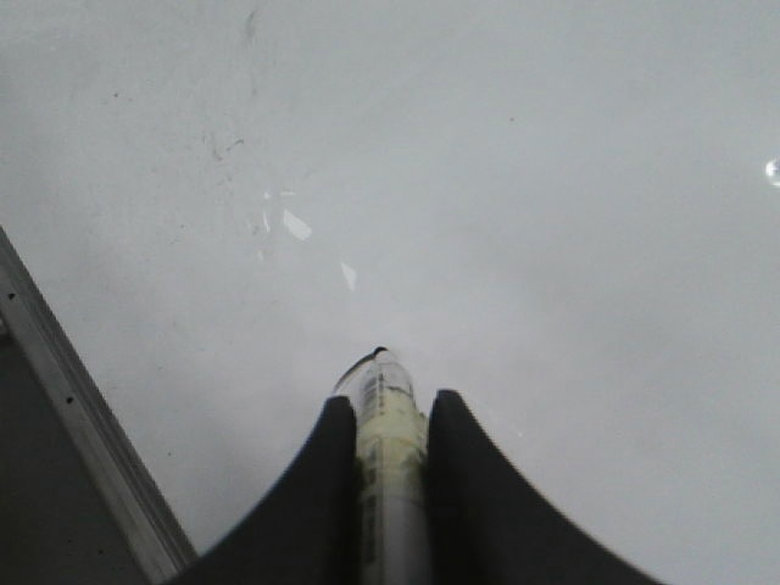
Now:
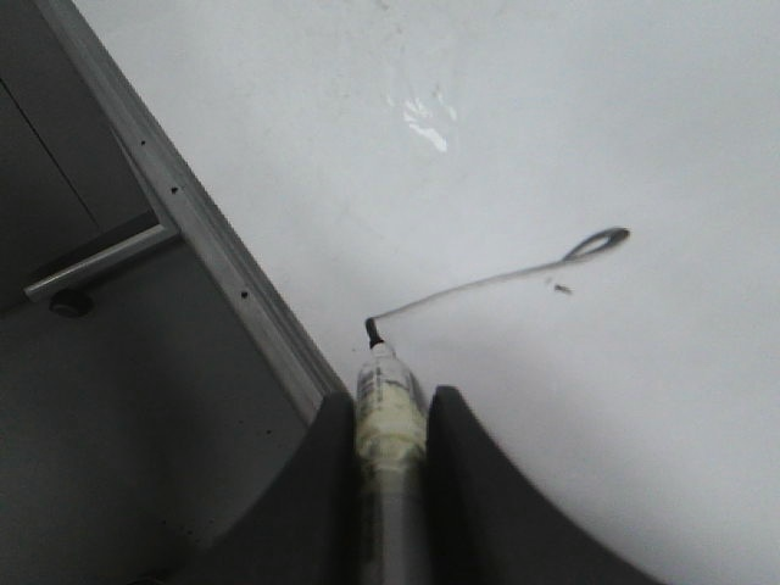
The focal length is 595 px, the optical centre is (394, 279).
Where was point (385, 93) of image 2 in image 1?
[216, 226]
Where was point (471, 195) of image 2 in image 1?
[280, 317]
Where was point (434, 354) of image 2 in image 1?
[241, 457]
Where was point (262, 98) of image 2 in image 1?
[107, 219]
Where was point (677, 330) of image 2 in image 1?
hidden
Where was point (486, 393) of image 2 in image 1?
hidden
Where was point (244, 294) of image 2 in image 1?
[69, 399]
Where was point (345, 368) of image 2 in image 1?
[160, 472]
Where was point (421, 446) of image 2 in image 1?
on the gripper
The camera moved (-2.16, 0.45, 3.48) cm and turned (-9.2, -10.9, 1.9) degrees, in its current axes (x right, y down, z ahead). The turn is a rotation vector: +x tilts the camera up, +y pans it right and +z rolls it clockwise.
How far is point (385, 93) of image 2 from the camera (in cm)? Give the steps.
Same point in image 1: (216, 226)
Lens distortion: small
Without the rotation = (216, 226) rotated by (9.2, 10.9, -1.9) degrees = (328, 135)
Parallax in x = 328 - 385 = -57 px
Pixels from centre = 328 - 394 = -66 px
Depth = (focal length * move right - pixels from centre * move ahead) / parallax = (595 * (-2.16) - (-66) * 3.48) / (-57) = (-1285.2 - (-229.68)) / (-57) = -1055.52 / (-57) = 18.5 cm
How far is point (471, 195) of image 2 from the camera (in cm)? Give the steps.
Same point in image 1: (280, 317)
Lens distortion: small
Without the rotation = (280, 317) rotated by (9.2, 10.9, -1.9) degrees = (394, 223)
Parallax in x = 394 - 471 = -77 px
Pixels from centre = 394 - 394 = 0 px
Depth = (focal length * move right - pixels from centre * move ahead) / parallax = (595 * (-2.16) - 0 * 3.48) / (-77) = (-1285.2 - 0) / (-77) = -1285.2 / (-77) = 16.7 cm
